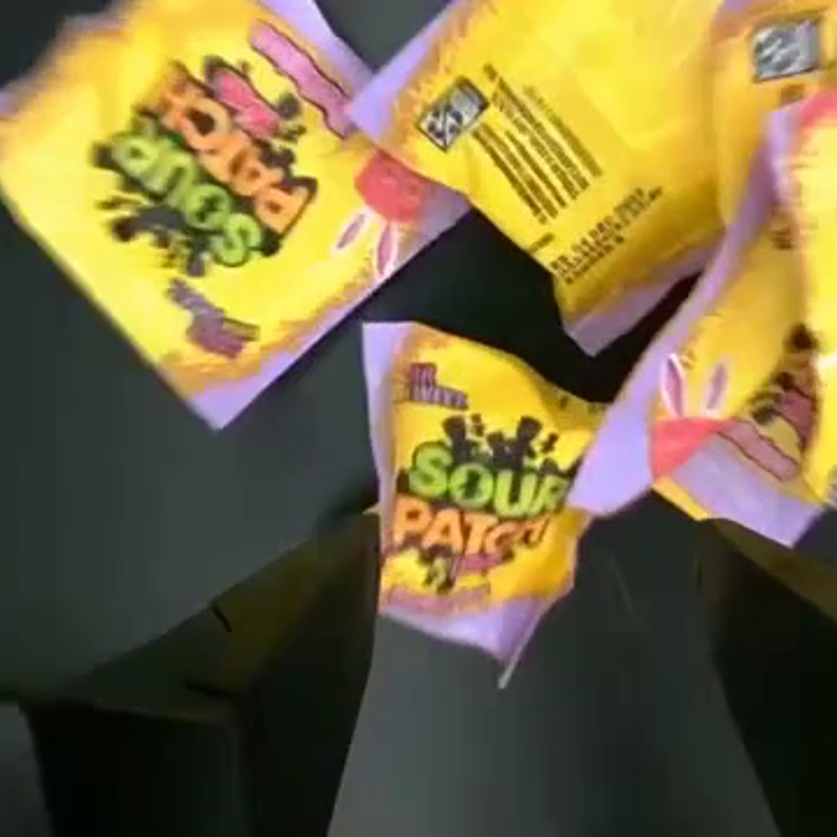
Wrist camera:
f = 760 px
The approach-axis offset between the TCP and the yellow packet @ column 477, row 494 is 4.2 centimeters.
